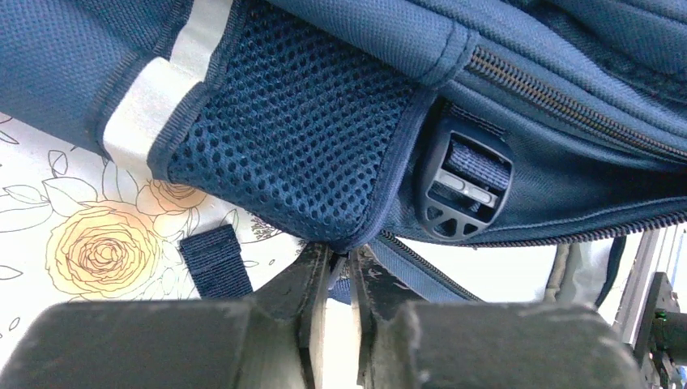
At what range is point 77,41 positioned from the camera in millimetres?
89

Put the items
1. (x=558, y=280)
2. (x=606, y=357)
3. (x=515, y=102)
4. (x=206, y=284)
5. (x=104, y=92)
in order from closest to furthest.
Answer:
1. (x=606, y=357)
2. (x=104, y=92)
3. (x=515, y=102)
4. (x=206, y=284)
5. (x=558, y=280)

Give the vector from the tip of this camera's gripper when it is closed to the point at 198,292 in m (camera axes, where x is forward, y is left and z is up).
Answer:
(0.006, 0.063, -0.024)

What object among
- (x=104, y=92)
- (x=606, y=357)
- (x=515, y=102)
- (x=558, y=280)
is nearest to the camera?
(x=606, y=357)

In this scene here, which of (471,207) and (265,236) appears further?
(265,236)

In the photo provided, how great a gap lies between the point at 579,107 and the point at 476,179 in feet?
0.130

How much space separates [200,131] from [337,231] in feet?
0.172

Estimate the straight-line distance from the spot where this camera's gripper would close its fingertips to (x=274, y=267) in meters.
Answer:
0.047

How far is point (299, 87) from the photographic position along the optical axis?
0.114 metres

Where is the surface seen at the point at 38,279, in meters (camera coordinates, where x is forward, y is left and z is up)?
(0.126, 0.112, -0.029)

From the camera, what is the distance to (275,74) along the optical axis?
11.2 centimetres

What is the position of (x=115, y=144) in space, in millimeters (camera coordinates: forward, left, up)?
(93, 62, 14)

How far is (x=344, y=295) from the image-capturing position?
0.193 metres

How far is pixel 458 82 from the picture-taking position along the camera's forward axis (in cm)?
11.3

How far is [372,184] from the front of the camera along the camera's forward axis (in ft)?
0.405

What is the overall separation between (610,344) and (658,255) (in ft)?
2.188

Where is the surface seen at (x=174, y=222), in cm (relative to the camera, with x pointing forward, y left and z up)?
(15.5, 7.6, -1.1)

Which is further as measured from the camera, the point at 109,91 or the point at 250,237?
the point at 250,237

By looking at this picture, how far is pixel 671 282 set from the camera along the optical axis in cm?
52.6

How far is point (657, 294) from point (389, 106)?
0.552 m

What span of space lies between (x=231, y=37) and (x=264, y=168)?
0.042m

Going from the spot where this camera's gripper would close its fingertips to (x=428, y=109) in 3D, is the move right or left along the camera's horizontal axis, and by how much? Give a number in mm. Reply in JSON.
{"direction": "right", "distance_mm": 32}

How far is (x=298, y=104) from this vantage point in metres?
0.115

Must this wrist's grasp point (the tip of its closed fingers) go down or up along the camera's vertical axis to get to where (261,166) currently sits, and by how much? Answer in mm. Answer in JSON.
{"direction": "up", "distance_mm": 28}

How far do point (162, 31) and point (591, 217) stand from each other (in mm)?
170

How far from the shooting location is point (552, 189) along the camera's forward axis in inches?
5.60

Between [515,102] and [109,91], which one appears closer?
[109,91]
